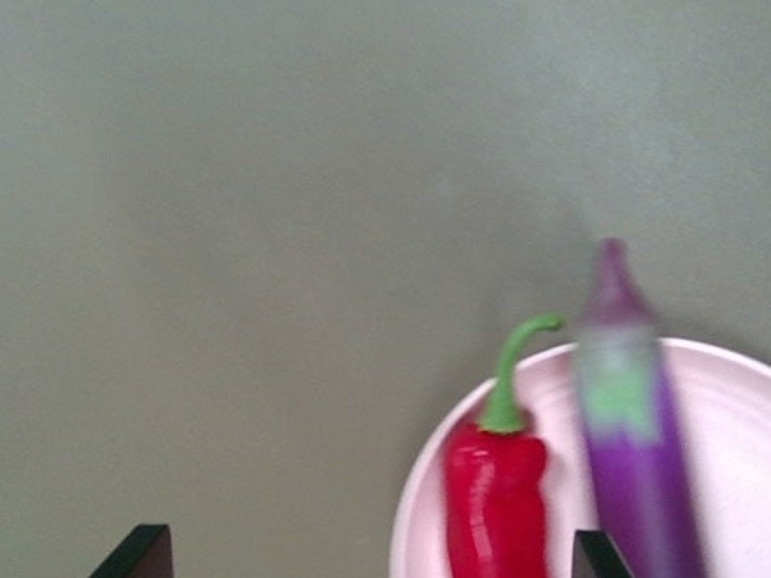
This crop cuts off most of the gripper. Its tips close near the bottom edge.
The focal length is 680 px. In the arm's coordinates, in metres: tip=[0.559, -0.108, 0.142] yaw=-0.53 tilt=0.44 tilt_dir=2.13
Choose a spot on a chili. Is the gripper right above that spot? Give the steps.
Chili: pixel (502, 561)
Where the gripper would land: (496, 500)
Error right in the image ≈ 0.000 m
Error up in the image ≈ -0.023 m
Image right, in the arm's axes = (cos(yaw), sin(yaw)) = (cos(-0.53), sin(-0.53)) = (0.863, -0.506)
Image up, in the arm's axes = (-sin(yaw), cos(yaw)) = (0.506, 0.863)
Move = error right × image right + error up × image up = 0.000 × (0.863, -0.506) + (-0.023) × (0.506, 0.863) = (-0.012, -0.020) m
New position = tip + move = (0.559, -0.108) + (-0.012, -0.020) = (0.547, -0.128) m
Length of the move = √((-0.012)² + (-0.020)²) = 0.023 m
Lined up (within 0.02 m)? 0.023 ≥ 0.02, so no
